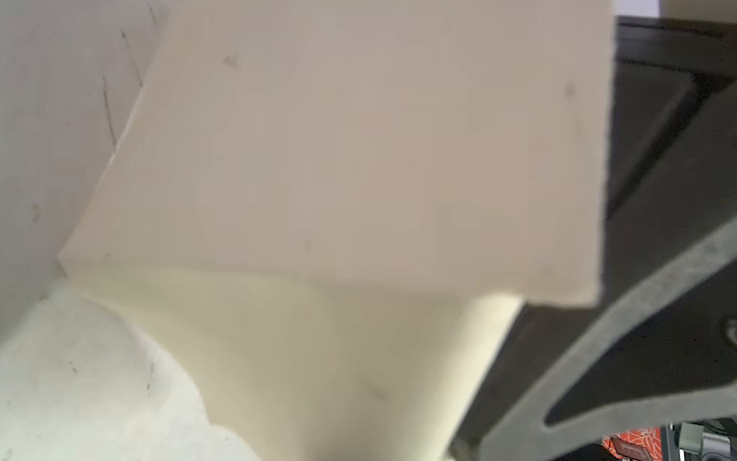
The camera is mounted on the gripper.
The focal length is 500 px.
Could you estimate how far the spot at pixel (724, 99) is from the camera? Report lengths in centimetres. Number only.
10.0
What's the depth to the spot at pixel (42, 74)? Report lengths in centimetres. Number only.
9.7
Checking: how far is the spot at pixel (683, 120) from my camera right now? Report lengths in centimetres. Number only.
10.5
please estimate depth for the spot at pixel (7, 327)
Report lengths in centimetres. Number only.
9.4
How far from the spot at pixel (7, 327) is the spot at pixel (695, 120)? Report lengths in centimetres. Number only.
13.8
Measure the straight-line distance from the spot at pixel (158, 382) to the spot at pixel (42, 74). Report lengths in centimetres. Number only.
8.3
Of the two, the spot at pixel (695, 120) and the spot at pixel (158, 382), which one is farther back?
spot at pixel (158, 382)
